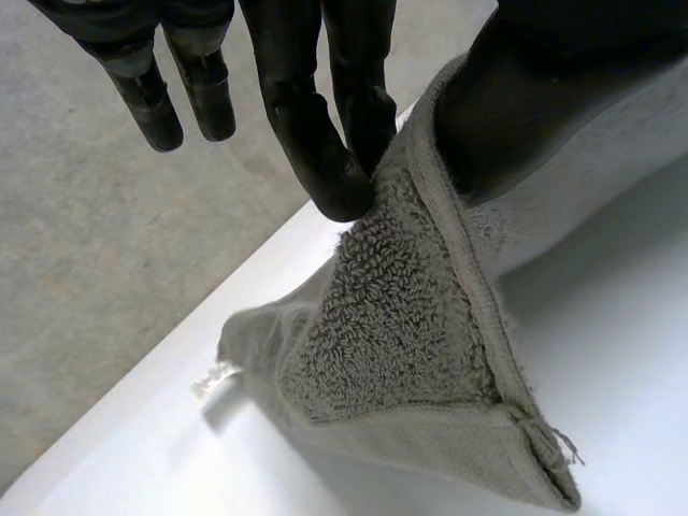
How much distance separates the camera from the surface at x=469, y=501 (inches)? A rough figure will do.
8
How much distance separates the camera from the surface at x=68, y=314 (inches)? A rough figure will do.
23
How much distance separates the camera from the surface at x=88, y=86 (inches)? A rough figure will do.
23
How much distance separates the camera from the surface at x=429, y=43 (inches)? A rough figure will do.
35
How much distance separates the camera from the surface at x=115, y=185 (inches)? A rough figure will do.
24
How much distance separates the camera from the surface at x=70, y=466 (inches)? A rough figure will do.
19
